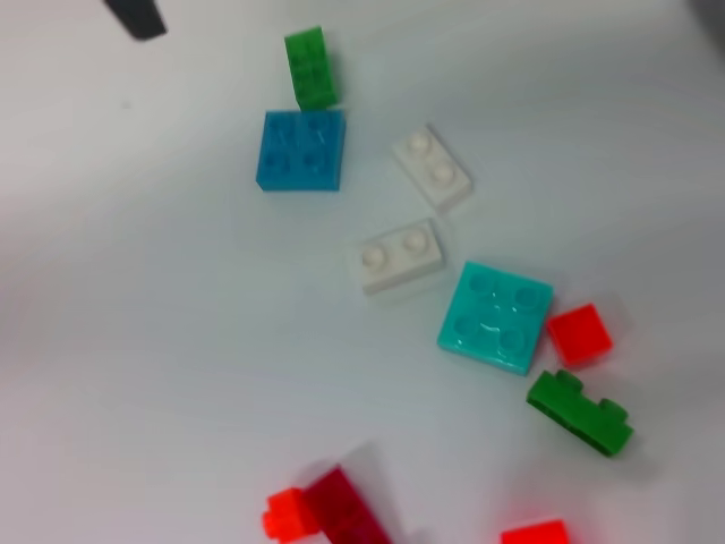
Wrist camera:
From the camera's point of view, is the spot at [693, 261] or the spot at [195, 34] farther away? the spot at [195, 34]
What is the depth value of the spot at [476, 427]? 22.7cm
Relative to the camera, is the spot at [44, 86] nearer than the spot at [656, 509]? no
If I'm looking through this camera, how far away is the spot at [530, 319]? 22.7cm
Any idea how far the spot at [693, 261] is from the spot at [476, 427]? 9.2cm
